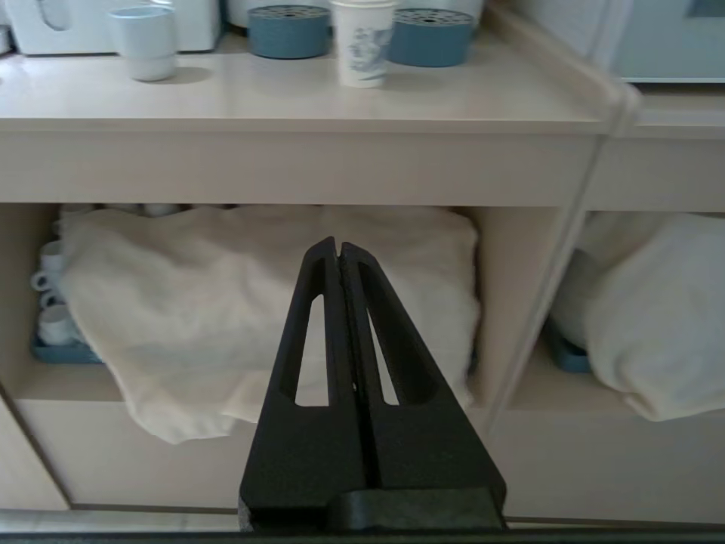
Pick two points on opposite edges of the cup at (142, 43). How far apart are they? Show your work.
True span ≈ 7.3 cm
Edges: (115, 47), (176, 40)
Apparent span = √((176 − 115)² + (47 − 40)²) = 61 px
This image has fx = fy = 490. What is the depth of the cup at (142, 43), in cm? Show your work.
Distance from the camera = focal length × true span ÷ apparent span = 490 × 7.3 ÷ 61 = 58.6 cm
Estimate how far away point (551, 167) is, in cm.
53.8
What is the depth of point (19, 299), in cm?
84.9
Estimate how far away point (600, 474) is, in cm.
92.0
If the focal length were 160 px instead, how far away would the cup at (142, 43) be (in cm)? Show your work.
Distance from the camera = focal length × true span ÷ apparent span = 160 × 7.3 ÷ 61 = 19.1 cm
